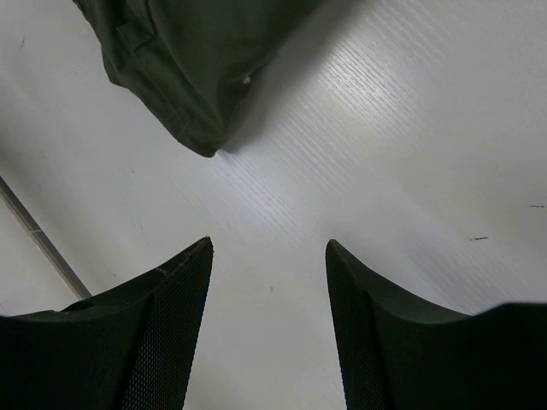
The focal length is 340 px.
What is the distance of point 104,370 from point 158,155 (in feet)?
0.895

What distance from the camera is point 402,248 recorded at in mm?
237

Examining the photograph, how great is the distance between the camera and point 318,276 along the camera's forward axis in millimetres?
269

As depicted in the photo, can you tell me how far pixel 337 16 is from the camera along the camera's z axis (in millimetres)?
223

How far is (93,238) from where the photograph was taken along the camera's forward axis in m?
0.374

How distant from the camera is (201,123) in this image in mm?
243

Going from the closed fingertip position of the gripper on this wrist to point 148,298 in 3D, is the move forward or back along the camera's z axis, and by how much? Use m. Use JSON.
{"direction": "back", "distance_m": 0.066}

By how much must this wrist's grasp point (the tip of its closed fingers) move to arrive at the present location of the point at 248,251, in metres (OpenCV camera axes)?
(-0.022, 0.020, 0.143)

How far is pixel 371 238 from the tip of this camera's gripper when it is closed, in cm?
12.0

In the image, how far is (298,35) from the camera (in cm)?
23.6

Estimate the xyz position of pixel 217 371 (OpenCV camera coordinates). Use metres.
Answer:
(-0.062, 0.165, 0.336)

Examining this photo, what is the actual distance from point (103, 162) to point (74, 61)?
0.338 feet

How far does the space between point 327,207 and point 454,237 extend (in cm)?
8.8

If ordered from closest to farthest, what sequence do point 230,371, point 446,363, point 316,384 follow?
1. point 446,363
2. point 316,384
3. point 230,371

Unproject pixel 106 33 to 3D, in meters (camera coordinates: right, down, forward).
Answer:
(-0.131, -0.130, 0.251)

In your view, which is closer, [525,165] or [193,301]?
[193,301]

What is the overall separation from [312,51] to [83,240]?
0.322 metres

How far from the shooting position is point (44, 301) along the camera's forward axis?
423 millimetres

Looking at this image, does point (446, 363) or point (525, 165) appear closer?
point (446, 363)

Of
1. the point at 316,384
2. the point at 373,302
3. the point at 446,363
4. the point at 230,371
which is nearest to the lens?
the point at 446,363

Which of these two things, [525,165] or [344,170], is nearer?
[525,165]

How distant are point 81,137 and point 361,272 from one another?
13.79 inches

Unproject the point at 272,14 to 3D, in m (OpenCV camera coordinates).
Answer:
(-0.004, -0.111, 0.193)

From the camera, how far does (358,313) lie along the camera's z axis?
84 millimetres

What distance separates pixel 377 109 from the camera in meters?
0.225

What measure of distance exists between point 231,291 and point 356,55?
0.723ft

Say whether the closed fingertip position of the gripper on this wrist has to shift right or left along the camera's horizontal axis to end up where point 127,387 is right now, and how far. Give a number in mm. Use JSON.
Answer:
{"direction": "left", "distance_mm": 26}
